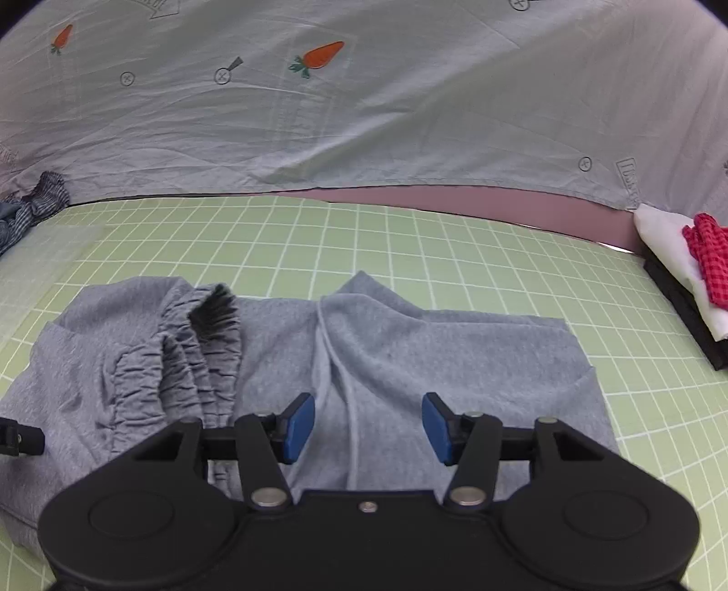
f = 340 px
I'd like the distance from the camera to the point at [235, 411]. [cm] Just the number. 19.6
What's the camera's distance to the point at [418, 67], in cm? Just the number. 34.1
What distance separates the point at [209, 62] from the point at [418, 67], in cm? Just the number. 28.3
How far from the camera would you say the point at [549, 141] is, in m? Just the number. 0.416
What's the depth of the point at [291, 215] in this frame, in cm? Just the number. 41.4
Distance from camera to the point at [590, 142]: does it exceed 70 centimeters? nope
